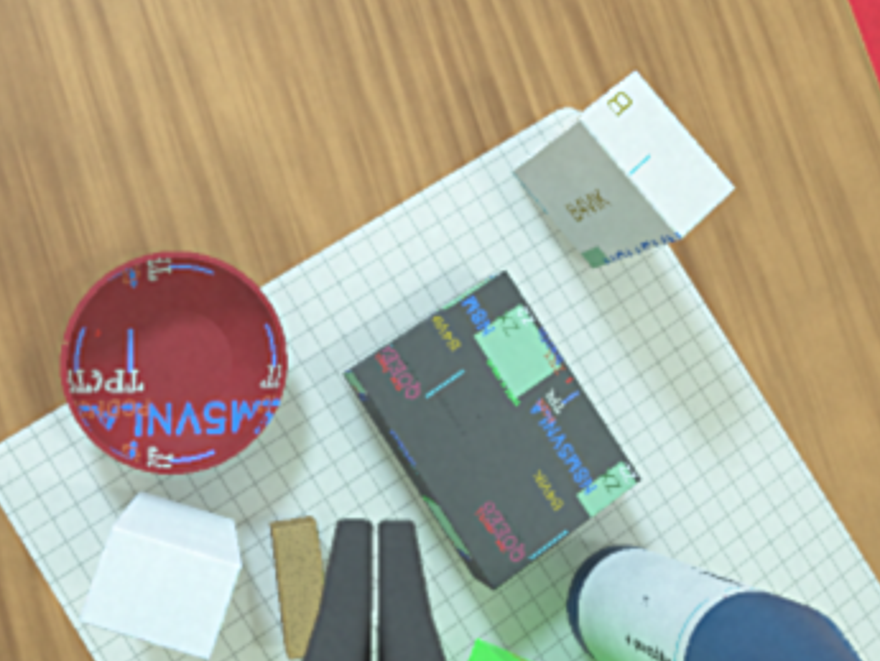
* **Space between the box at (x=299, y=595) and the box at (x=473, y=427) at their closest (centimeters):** 5
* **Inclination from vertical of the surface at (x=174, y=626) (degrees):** 90
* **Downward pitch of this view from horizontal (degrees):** 75
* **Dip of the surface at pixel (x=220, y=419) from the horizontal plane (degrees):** 39
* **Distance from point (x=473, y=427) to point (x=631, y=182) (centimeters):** 13
